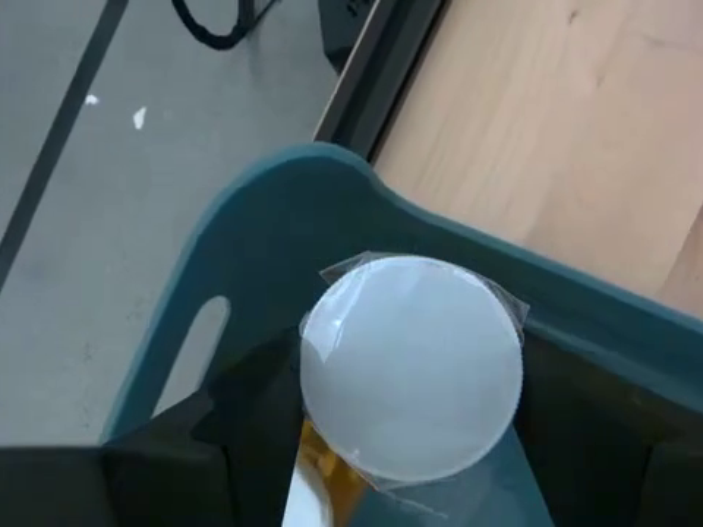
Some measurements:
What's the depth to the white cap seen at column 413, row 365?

9.5 cm

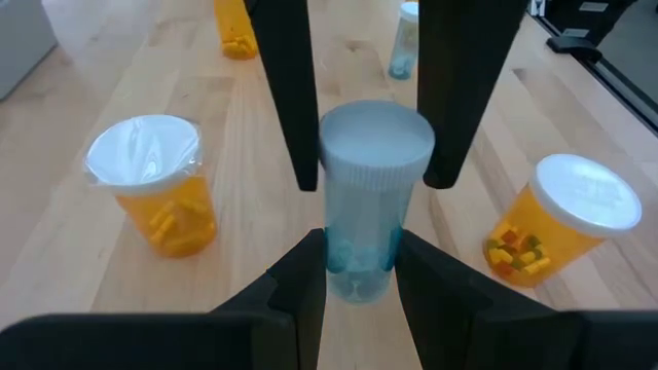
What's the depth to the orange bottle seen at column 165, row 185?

13.5 cm

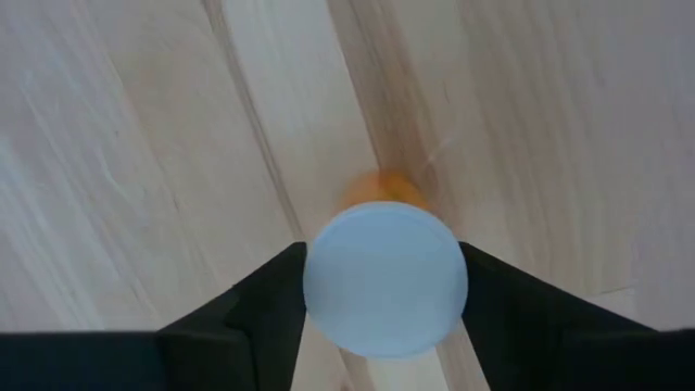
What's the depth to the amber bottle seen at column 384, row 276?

9.3 cm

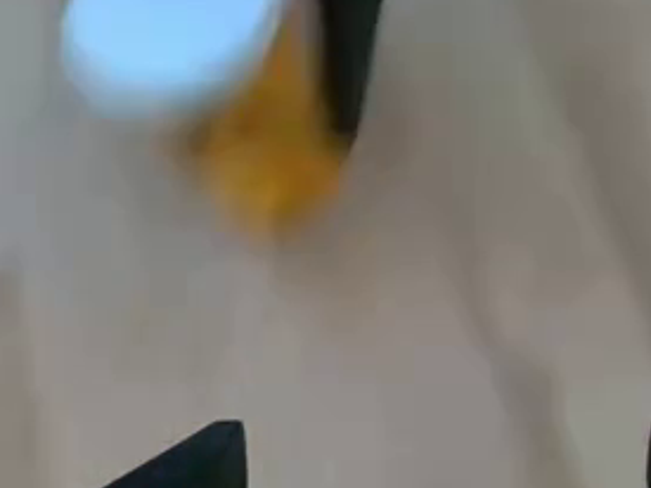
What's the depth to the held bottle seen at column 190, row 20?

15.3 cm

